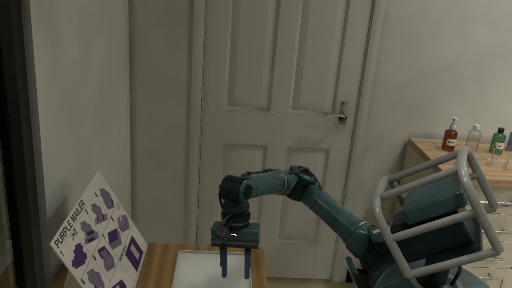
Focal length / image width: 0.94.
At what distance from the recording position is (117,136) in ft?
7.100

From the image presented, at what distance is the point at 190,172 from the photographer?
8.319 ft

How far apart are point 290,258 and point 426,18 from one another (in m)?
1.471

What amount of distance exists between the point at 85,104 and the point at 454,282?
49.32 inches

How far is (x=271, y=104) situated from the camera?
8.024 ft

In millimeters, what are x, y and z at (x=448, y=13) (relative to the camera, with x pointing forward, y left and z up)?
(2324, -924, 627)

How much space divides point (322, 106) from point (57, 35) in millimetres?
1446

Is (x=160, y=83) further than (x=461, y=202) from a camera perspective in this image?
Yes

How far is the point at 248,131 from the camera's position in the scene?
98.01 inches

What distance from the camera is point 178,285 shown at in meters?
1.403

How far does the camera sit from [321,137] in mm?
2520

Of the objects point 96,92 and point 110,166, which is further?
point 110,166

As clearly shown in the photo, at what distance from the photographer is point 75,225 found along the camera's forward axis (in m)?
1.223

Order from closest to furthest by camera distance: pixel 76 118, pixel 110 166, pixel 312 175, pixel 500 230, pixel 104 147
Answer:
1. pixel 312 175
2. pixel 76 118
3. pixel 104 147
4. pixel 110 166
5. pixel 500 230

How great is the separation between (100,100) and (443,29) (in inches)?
64.30

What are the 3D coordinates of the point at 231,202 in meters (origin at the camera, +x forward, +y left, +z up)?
(1.116, 0.057, -0.135)

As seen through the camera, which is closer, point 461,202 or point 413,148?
point 461,202

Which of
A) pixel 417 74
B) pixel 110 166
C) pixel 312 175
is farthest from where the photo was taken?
pixel 417 74

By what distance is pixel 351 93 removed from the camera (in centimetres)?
244.5

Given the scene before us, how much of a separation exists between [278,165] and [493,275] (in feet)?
3.817

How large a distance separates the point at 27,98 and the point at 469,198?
1022 mm

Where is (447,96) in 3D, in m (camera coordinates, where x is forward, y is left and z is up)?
(2.469, -0.977, 0.242)

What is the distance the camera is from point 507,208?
2181mm
